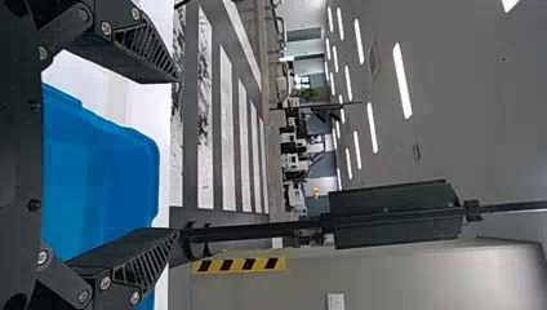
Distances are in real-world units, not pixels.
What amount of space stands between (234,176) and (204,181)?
1.079 meters

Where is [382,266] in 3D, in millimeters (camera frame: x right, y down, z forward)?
(804, 868, 2142)

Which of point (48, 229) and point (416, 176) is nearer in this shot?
point (48, 229)

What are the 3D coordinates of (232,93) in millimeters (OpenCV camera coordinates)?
(-673, -899, 4194)

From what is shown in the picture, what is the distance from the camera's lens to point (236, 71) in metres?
4.583

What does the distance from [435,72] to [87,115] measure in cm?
389.9

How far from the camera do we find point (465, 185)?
3004mm

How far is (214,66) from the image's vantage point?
3465mm

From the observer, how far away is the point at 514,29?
2.105 m

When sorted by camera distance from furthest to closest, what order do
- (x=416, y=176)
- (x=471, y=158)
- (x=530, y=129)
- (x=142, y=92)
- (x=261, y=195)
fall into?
(x=261, y=195), (x=416, y=176), (x=471, y=158), (x=530, y=129), (x=142, y=92)

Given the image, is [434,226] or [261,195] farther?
[261,195]

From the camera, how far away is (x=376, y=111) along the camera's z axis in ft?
21.367

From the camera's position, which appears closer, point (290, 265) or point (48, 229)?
point (48, 229)

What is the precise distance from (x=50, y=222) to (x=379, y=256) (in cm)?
223.4

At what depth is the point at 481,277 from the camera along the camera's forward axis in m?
2.042

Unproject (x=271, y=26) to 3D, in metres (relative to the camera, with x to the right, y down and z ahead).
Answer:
(-0.169, -3.416, 7.499)

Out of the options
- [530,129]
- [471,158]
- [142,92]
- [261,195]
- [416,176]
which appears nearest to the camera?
[142,92]

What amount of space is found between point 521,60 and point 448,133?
129.7 cm

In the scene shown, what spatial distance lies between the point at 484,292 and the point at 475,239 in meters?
0.726

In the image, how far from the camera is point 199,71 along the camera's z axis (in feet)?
9.589

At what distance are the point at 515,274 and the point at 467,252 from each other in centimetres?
33.0

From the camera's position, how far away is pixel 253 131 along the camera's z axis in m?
5.502

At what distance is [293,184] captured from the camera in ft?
28.514
